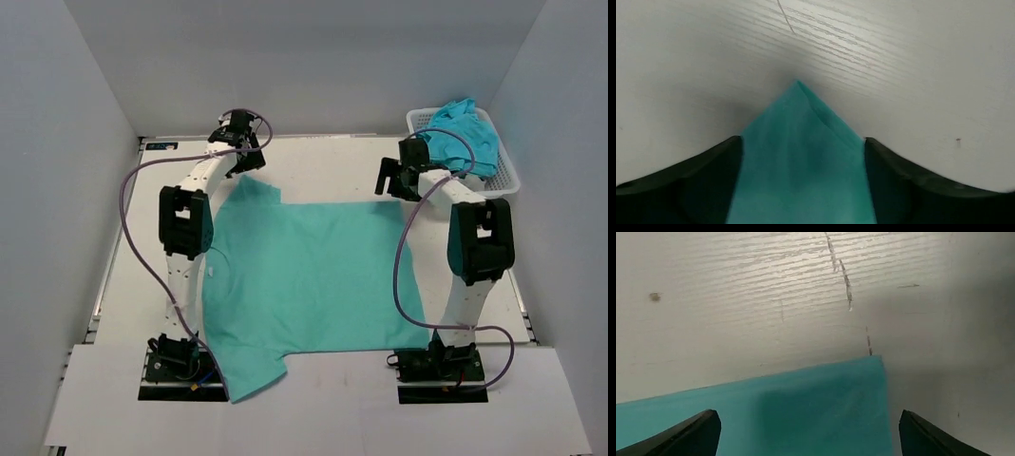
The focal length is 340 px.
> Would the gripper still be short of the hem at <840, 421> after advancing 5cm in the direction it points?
No.
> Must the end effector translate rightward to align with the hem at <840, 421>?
Yes.
